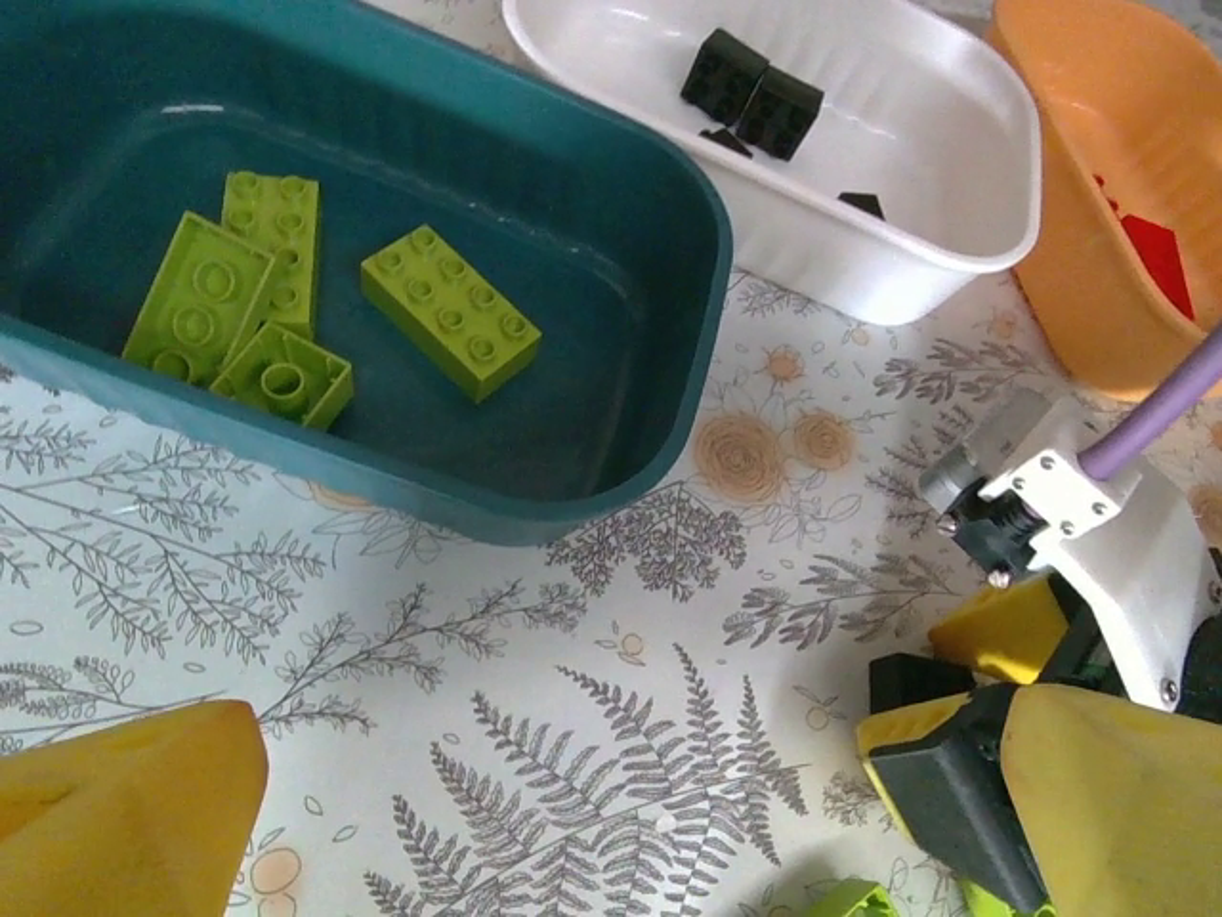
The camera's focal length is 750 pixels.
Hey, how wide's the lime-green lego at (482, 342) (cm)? 3.5 centimeters
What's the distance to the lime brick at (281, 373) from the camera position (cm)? 24.1 centimeters
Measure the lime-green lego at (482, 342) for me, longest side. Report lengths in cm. 6.5 centimeters
